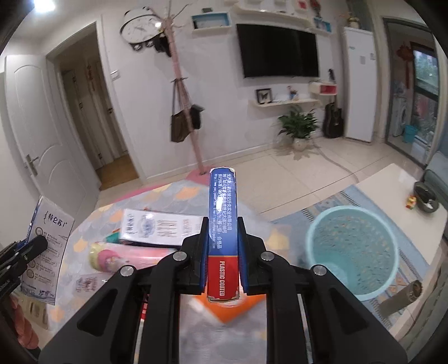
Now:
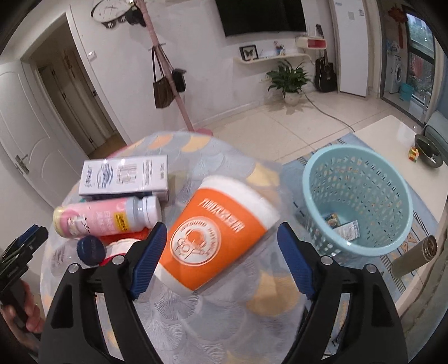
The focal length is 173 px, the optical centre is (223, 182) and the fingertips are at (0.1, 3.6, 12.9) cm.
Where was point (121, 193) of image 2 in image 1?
[162, 245]
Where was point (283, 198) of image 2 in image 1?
[292, 258]
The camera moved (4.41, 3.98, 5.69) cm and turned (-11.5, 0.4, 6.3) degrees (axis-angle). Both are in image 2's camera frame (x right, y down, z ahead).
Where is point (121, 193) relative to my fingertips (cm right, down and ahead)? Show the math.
In image 1: (162, 245)
Lens distortion: too large to triangulate
Depth by eye ≈ 18.8 cm
Right of the camera ≈ -12.8 cm
Down from the camera ≈ 1.5 cm
Offset = (right, down, depth) − fingertips = (-12.8, 1.5, 18.8) − (0.1, 3.6, 12.9) = (-12.9, -2.1, 5.9) cm
If I closed now, would that point be between the fingertips? no
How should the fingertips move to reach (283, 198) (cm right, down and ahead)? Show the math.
In image 1: (292, 258)
Lens distortion: too large to triangulate
Depth by eye ≈ 19.9 cm
Right of the camera ≈ 7.2 cm
Down from the camera ≈ 2.0 cm
Offset = (right, down, depth) − fingertips = (7.2, 2.0, 19.9) − (0.1, 3.6, 12.9) = (7.1, -1.6, 7.0) cm
If I closed now, would that point be between the fingertips? no
